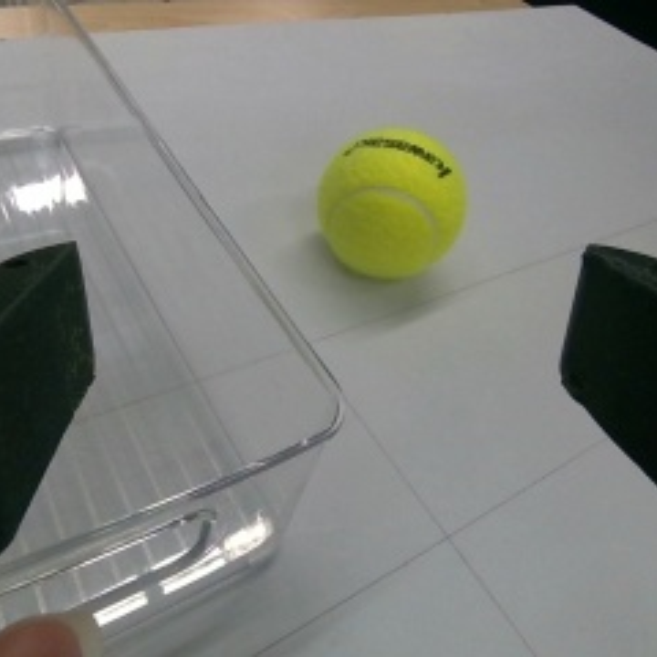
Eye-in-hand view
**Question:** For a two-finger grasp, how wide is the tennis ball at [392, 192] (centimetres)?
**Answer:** ~6.1 cm

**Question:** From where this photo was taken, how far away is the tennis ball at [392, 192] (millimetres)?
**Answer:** ~239 mm

